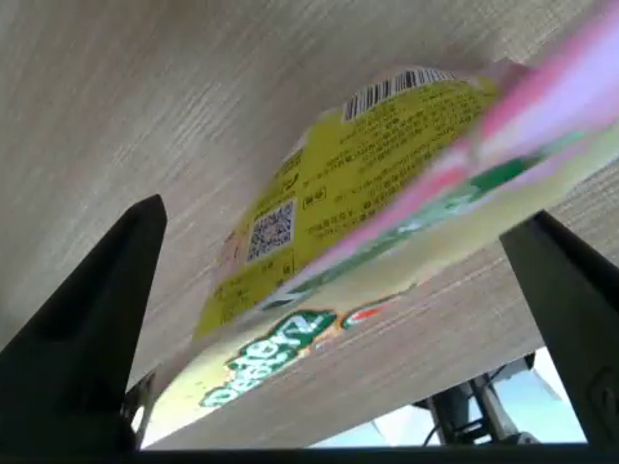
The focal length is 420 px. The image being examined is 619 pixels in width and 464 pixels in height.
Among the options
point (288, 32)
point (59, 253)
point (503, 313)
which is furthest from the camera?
point (59, 253)

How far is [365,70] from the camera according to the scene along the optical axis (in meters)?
0.209

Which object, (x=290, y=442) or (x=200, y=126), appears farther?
(x=290, y=442)

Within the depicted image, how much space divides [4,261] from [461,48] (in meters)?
0.369

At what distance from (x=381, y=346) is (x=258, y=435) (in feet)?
0.490

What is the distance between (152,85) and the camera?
239 millimetres

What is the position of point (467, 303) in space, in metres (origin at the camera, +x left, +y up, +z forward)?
(-0.094, -0.043, 0.253)

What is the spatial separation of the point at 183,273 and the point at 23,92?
157mm

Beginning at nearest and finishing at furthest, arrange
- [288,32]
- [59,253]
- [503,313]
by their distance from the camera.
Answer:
[288,32], [503,313], [59,253]

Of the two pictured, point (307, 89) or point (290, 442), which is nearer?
point (307, 89)

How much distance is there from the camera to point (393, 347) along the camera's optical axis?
280 mm

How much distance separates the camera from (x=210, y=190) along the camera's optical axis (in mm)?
259

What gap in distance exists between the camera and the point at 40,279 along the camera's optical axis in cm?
33.4

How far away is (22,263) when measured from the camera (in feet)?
1.087

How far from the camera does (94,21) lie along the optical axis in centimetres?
23.0

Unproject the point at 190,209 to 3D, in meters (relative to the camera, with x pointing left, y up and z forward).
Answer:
(0.077, 0.015, 0.268)

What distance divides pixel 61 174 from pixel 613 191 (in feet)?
1.081

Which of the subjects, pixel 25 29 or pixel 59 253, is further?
pixel 59 253

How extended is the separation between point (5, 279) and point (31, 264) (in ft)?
0.131

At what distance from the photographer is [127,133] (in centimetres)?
25.6

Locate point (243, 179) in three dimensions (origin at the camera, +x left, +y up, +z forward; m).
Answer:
(0.040, 0.031, 0.250)

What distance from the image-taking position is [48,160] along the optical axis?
0.919 feet

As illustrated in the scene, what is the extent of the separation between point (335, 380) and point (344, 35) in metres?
0.227
